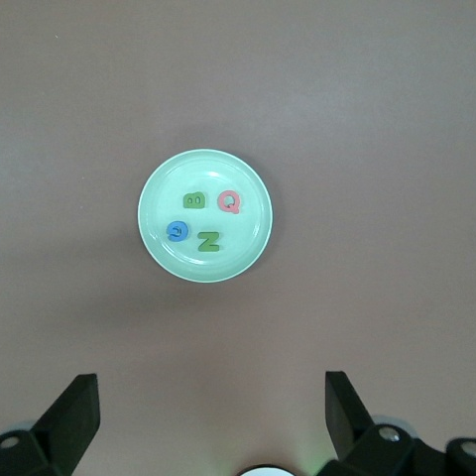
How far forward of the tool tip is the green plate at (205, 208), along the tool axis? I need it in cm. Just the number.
43.0
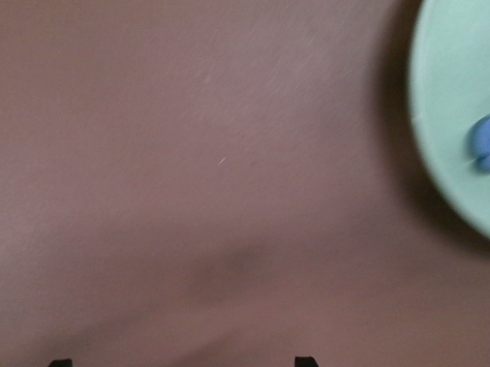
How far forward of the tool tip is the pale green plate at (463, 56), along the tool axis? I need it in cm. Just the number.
5.4
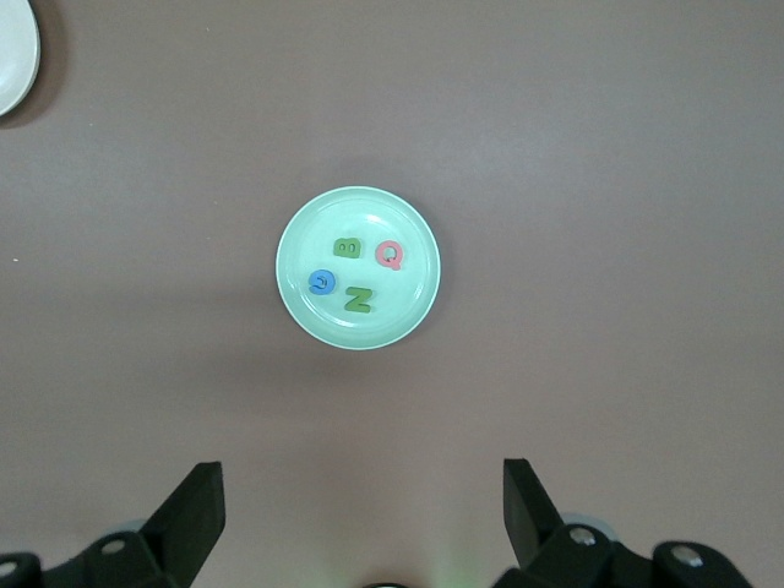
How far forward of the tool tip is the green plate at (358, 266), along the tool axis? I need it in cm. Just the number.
43.7
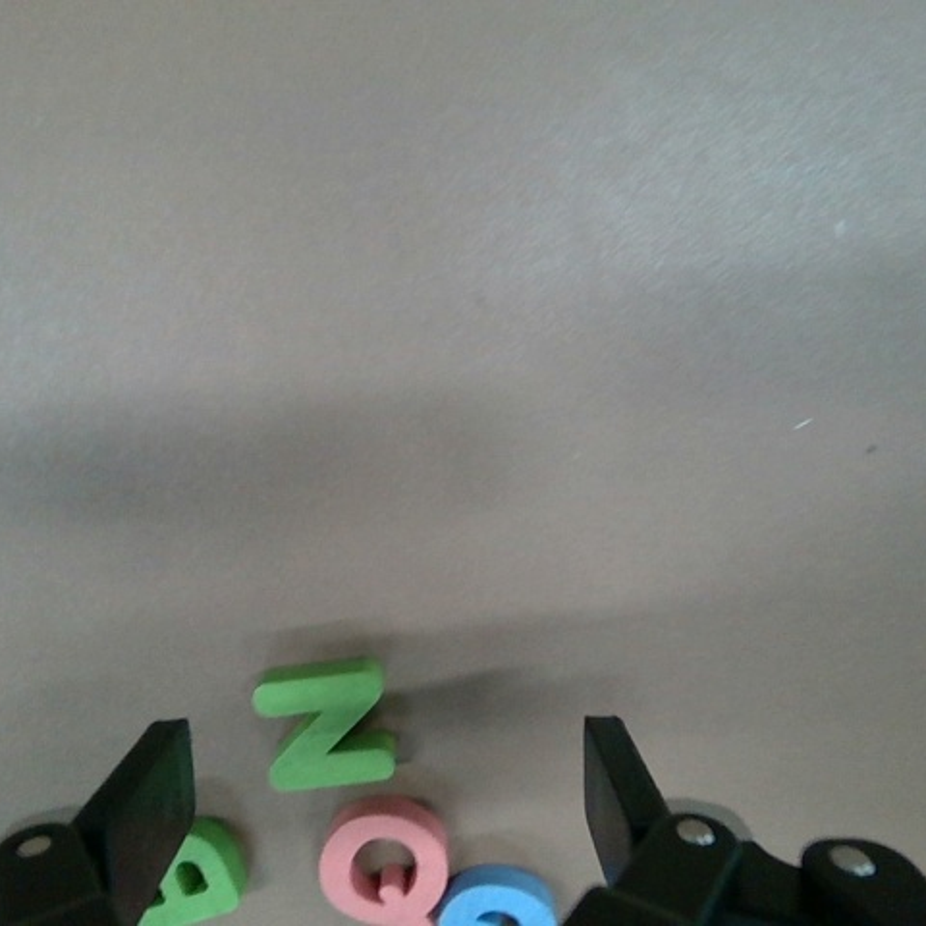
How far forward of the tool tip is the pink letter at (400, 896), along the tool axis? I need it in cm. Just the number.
2.2
